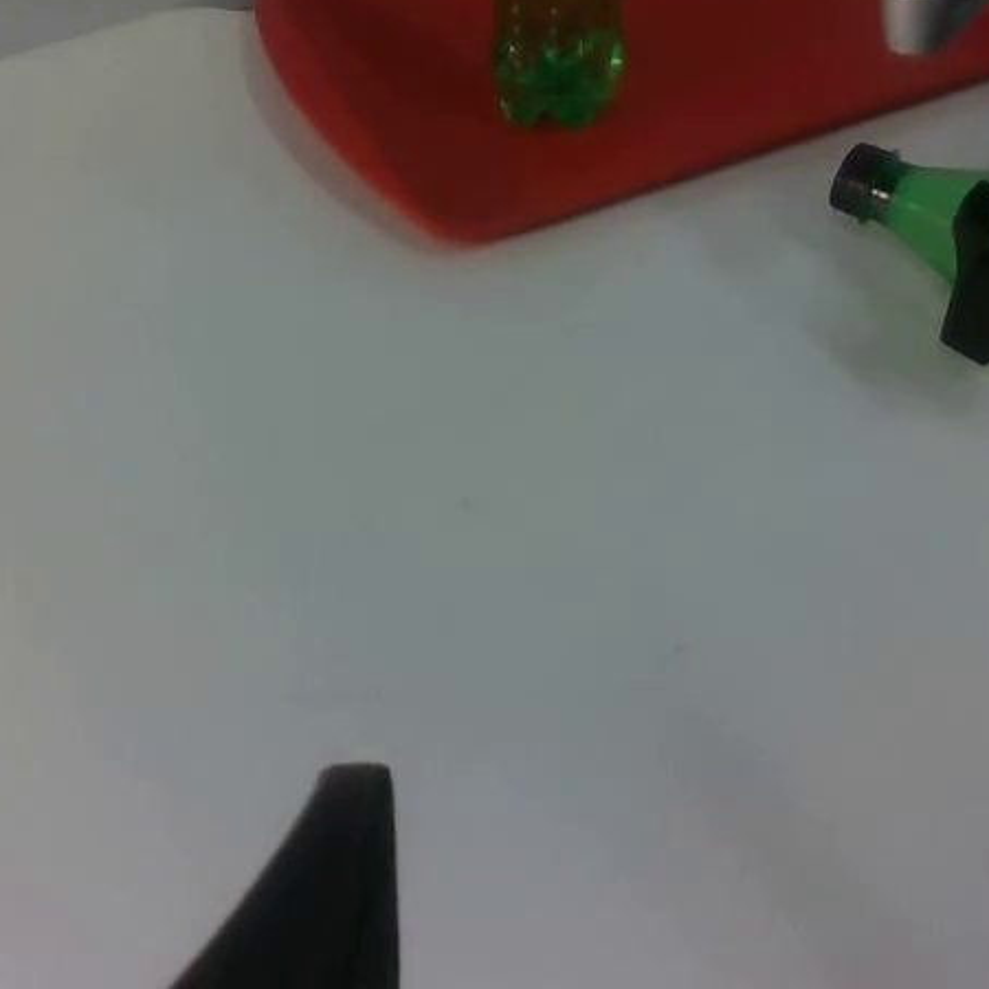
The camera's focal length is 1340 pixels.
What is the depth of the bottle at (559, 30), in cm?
62.1
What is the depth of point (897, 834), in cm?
41.8
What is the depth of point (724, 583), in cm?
48.1
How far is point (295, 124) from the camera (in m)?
0.669
